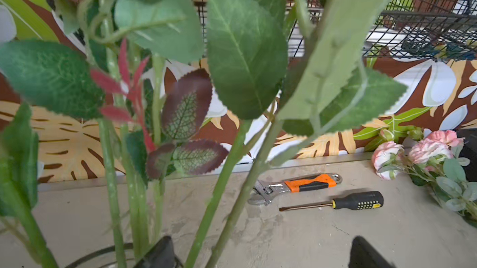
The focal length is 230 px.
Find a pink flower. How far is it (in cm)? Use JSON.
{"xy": [430, 148], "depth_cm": 44.2}
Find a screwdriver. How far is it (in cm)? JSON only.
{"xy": [362, 200], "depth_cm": 40.9}
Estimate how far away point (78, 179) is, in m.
0.444
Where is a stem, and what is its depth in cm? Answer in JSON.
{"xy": [238, 151], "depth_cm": 10.7}
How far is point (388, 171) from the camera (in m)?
0.490
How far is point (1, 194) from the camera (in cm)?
10.2
